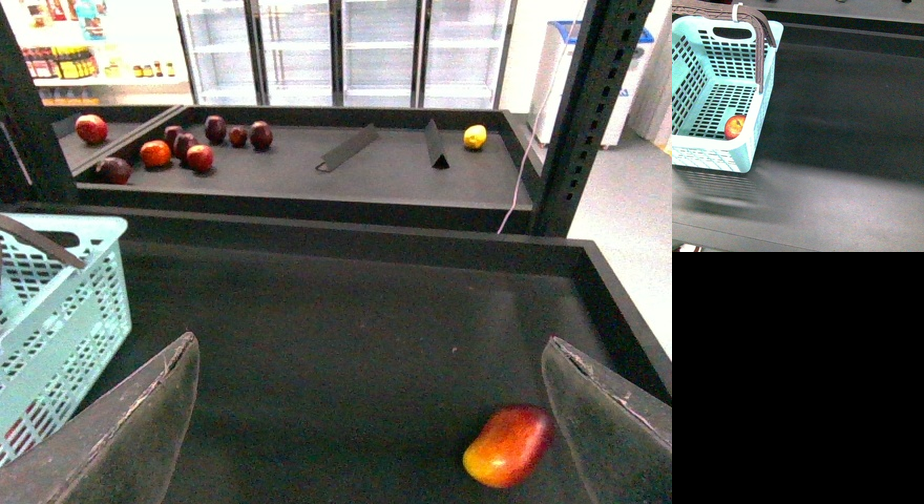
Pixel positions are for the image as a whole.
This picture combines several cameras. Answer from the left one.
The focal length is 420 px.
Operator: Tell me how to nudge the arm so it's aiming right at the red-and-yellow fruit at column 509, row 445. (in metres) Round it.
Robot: Right: 0.18 m / down: 0.33 m.
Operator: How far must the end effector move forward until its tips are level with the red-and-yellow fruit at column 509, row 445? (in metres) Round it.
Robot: Around 0.21 m.
